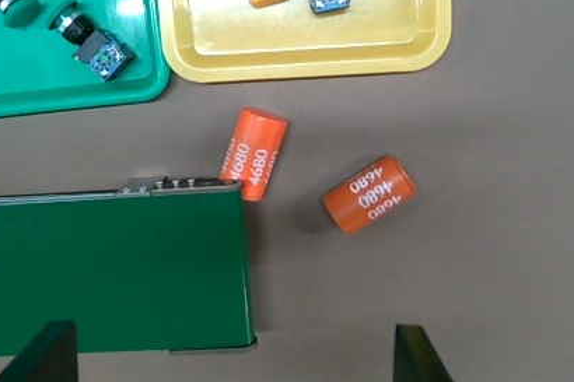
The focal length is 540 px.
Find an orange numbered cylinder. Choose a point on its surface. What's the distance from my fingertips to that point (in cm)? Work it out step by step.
Where the fingertips would meet: pixel (240, 338), depth: about 16.4 cm
Orange numbered cylinder: pixel (382, 186), depth: about 51.2 cm
Forward = object depth - fingertip depth = 51.2 - 16.4 = 34.8 cm
Right of the fingertips: about 11.1 cm
Down from the fingertips: about -1.6 cm
Total distance = sqrt(forward^2 + right^2 + down^2) = sqrt(34.8^2 + 11.1^2 + (-1.6)^2) = 36.6 cm
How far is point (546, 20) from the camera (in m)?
0.510
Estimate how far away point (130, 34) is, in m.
0.528
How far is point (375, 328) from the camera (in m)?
0.570
